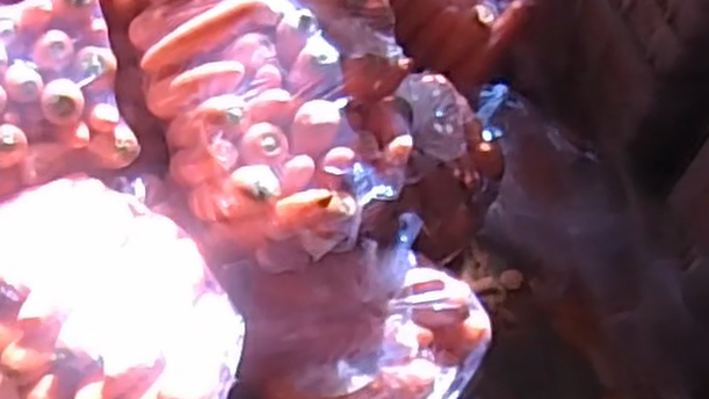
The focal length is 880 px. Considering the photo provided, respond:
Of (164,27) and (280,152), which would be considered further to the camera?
(164,27)

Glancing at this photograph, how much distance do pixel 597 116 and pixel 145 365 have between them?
913 millimetres

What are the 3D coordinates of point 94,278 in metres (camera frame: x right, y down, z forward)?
(-0.269, 0.082, 0.895)

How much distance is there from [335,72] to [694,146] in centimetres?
61.2

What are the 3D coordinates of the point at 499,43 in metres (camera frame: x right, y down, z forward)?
(0.224, -0.245, 1.382)

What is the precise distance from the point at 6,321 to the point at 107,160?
0.24 metres

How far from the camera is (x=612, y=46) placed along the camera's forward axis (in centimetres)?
137.8

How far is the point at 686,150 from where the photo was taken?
52.10 inches

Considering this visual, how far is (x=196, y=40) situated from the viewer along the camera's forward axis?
1028mm

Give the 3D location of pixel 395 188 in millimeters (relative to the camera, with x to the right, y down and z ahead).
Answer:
(43, -13, 973)

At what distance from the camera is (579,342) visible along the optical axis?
1.35 metres

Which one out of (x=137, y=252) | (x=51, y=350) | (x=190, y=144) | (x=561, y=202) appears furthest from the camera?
(x=561, y=202)

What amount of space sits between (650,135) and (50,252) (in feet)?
2.92

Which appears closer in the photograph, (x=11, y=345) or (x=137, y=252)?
(x=11, y=345)

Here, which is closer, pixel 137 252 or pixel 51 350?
pixel 51 350

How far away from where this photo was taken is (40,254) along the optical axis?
892 millimetres

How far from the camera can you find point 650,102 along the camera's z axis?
1279 millimetres

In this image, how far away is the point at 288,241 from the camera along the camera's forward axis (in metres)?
0.97

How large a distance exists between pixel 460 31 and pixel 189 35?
0.51 meters

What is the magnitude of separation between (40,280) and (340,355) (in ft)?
1.14

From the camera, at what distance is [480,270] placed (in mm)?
1424

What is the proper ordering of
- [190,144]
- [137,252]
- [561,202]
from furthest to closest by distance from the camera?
[561,202], [190,144], [137,252]

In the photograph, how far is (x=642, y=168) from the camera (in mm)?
1402
